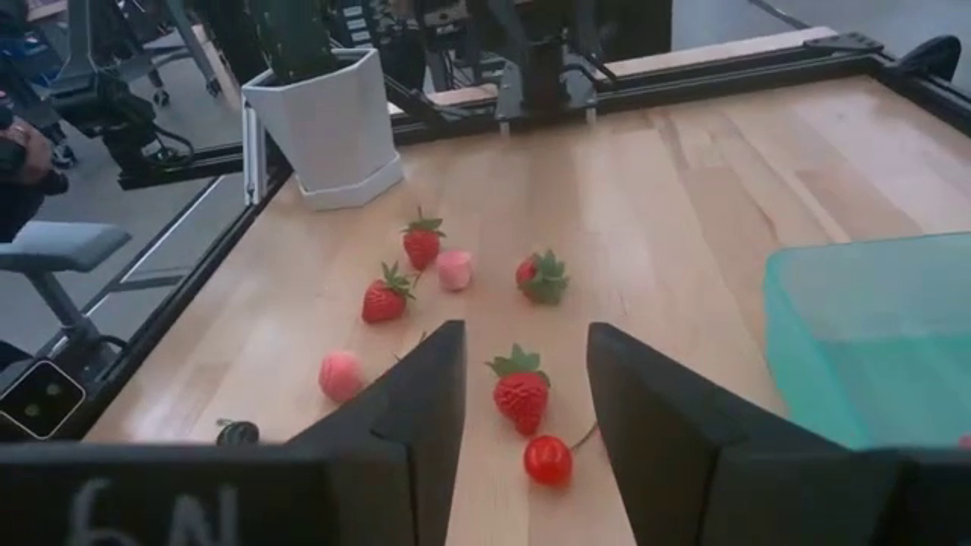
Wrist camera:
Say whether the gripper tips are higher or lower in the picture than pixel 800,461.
Higher
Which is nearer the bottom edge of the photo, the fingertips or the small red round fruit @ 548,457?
The small red round fruit @ 548,457
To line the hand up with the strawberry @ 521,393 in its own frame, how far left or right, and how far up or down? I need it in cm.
1.0 centimetres to the right; 10.8 centimetres down
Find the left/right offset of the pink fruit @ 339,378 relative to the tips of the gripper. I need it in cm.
10.7 centimetres to the left
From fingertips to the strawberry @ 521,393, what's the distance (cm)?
18.0 centimetres
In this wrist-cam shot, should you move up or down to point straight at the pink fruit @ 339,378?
Down
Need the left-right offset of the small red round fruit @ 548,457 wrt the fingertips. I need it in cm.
2.2 centimetres to the right
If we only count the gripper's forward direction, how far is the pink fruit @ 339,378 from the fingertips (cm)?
18.2 centimetres
